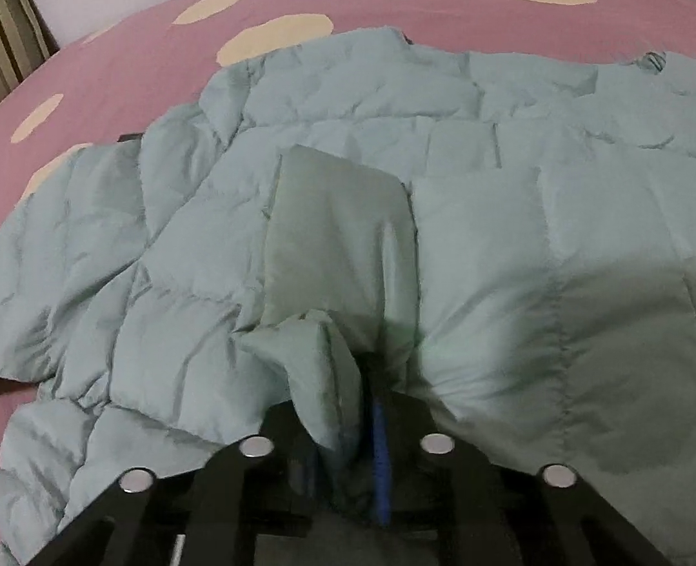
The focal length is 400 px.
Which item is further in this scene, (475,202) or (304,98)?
(304,98)

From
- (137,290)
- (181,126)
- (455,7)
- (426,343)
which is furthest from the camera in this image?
(455,7)

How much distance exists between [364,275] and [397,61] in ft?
0.507

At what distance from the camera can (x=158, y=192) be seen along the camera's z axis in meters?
0.185

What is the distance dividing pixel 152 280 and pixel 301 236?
8.0 centimetres

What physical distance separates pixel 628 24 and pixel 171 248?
453 millimetres

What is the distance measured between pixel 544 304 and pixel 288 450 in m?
0.077

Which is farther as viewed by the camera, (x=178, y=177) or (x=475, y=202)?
(x=178, y=177)

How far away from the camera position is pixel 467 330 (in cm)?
10.4

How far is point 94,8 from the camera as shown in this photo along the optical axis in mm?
652

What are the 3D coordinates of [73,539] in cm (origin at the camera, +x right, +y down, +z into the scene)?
(-4.4, 4.2, 4.2)

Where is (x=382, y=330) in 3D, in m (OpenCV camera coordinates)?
(0.010, 0.013, 0.110)

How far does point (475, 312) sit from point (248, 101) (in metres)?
0.185

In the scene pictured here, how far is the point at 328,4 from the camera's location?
1.237 feet

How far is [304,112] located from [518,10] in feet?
0.918

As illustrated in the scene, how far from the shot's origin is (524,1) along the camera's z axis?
12.04 inches

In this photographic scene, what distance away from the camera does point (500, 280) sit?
10.9 centimetres

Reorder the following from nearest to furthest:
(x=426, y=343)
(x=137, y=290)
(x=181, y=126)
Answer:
(x=426, y=343) < (x=137, y=290) < (x=181, y=126)

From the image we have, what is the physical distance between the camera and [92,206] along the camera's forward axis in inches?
7.47

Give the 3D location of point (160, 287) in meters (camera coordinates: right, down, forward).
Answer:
(-0.077, 0.002, 0.151)

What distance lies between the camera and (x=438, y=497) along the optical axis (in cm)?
6.1

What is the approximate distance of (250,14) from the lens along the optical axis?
1.380 feet

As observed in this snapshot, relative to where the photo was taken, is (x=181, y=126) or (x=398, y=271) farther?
(x=181, y=126)
